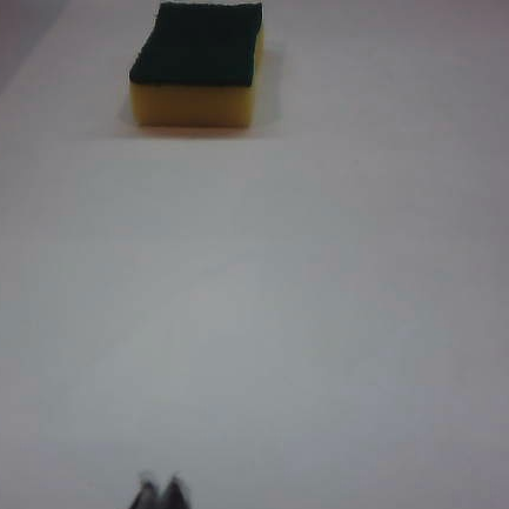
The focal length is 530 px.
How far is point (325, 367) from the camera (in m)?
0.200
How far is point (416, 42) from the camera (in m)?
0.374
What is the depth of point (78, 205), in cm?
27.2
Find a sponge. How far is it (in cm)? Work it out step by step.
Location: (193, 69)
Edges: (134, 63), (258, 65)
Size in the image = √((258 − 134)² + (65 − 63)²) = 124 px
Physical size ≈ 7.2 cm
Depth = focal length × physical size ÷ size in the image = 530 × 7.2 ÷ 124 = 30.8 cm
